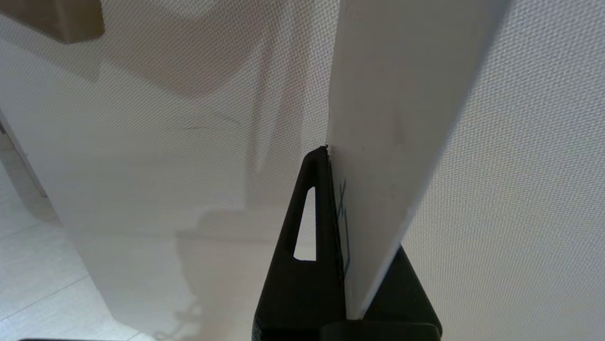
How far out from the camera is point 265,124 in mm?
184

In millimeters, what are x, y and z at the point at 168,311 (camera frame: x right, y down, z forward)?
(-222, 232, 555)

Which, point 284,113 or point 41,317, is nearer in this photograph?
point 284,113

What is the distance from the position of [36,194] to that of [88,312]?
1.251ft

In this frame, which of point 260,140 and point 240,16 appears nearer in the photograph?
point 240,16

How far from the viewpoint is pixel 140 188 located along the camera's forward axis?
0.281 m

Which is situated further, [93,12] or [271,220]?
[271,220]

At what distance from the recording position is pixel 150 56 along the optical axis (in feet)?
0.578

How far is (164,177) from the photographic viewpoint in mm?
257

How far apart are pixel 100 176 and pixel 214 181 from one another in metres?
0.125

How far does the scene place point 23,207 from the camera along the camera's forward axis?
2.989ft

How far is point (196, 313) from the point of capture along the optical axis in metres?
0.501

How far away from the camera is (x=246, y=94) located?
17.4 centimetres

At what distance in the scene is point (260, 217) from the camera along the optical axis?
24.9 centimetres

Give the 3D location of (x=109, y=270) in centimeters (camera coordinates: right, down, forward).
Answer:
(-28.5, 14.6, 49.2)

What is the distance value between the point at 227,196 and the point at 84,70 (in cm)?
11.8

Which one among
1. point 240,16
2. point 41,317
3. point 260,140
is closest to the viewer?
point 240,16

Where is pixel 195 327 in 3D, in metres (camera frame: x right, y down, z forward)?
(-0.183, 0.264, 0.569)

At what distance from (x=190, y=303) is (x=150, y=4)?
420mm

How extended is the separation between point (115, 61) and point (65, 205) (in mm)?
259

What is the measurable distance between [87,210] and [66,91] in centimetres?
17.8

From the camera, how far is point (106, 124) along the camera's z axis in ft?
0.763

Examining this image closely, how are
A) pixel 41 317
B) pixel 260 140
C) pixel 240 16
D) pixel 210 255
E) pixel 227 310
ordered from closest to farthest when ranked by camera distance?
1. pixel 240 16
2. pixel 260 140
3. pixel 210 255
4. pixel 227 310
5. pixel 41 317
